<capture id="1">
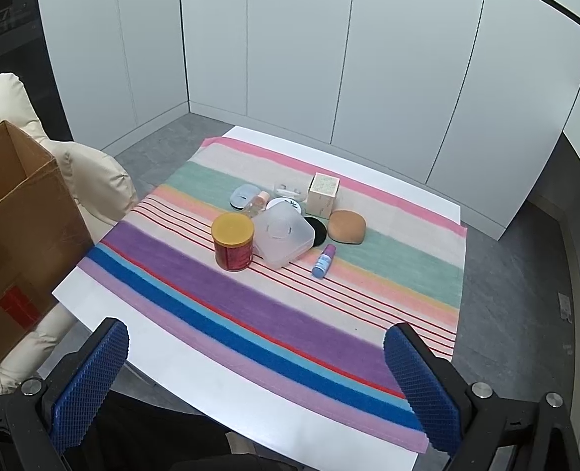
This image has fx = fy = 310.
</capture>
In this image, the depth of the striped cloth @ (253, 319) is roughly 0.375 metres.
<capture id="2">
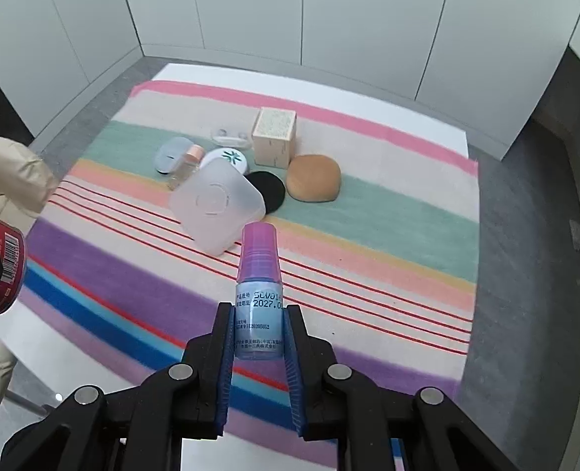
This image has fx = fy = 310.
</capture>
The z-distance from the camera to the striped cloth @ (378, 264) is 0.307 metres.
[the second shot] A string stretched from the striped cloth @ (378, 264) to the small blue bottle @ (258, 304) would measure 0.222 metres.
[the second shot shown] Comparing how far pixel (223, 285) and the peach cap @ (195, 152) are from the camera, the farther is the peach cap @ (195, 152).
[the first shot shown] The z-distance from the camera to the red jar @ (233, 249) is 0.384 metres.
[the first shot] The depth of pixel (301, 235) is 0.430 metres.
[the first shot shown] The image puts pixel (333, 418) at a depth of 0.300 metres.
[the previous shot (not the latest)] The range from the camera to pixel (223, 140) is 0.639 metres.
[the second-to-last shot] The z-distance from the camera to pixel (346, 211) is 0.504 metres.
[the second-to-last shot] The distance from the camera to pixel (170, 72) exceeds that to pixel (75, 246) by 0.988 metres.
